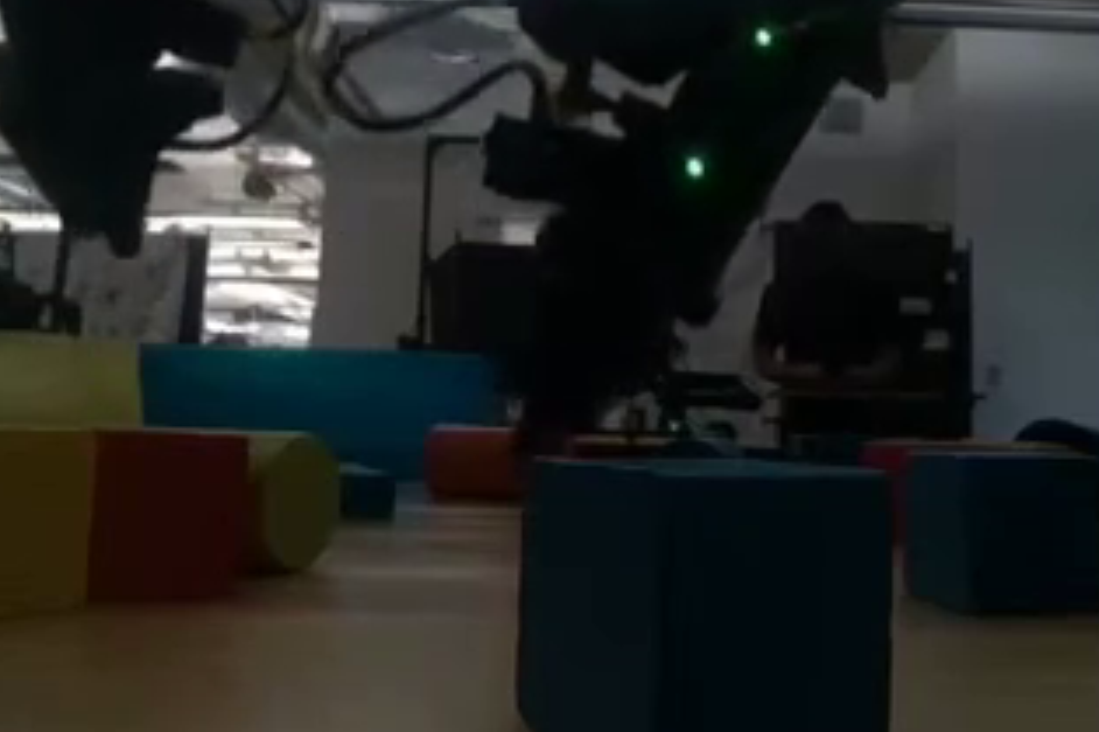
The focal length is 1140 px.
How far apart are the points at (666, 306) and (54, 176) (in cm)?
37.2
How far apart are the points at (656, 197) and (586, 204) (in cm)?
6.7
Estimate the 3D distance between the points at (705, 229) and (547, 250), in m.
0.087
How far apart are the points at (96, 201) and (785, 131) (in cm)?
33.0
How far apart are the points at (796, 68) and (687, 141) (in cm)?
5.3
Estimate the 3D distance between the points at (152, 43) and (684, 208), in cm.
28.5
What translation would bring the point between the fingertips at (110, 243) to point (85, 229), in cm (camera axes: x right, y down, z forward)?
-1.8, -0.8, 1.1
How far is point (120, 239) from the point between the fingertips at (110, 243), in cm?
3.0
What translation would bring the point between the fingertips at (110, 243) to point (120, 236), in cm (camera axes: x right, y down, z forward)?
1.7, -0.2, -2.6
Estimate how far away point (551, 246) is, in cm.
39.7
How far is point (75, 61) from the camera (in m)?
0.531
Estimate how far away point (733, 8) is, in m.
0.470
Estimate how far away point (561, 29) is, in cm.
49.6
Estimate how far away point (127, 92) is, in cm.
48.7
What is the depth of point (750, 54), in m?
0.458
